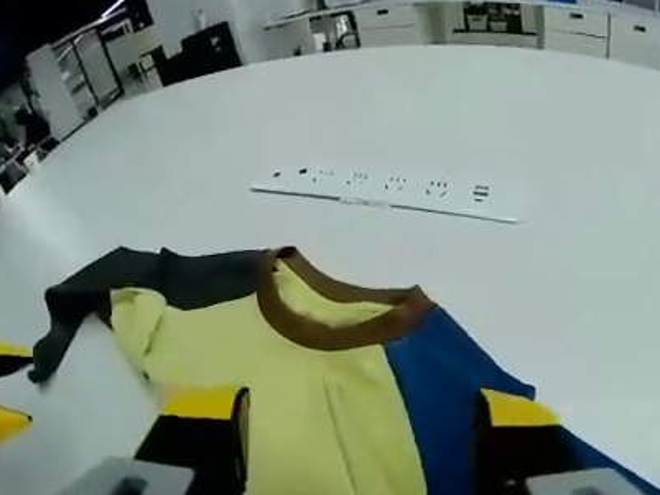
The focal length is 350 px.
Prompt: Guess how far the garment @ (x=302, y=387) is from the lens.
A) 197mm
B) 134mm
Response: A)

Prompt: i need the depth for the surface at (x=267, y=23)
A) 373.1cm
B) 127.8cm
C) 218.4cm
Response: C)

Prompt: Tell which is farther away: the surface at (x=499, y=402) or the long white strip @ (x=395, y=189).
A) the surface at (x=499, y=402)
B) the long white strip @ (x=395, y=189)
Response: B)

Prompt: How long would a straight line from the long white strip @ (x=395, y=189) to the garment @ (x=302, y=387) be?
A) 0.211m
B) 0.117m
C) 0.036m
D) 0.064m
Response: A)

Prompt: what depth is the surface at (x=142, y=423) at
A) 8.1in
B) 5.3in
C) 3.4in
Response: A)

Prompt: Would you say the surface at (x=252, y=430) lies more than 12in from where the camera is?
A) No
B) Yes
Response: A)

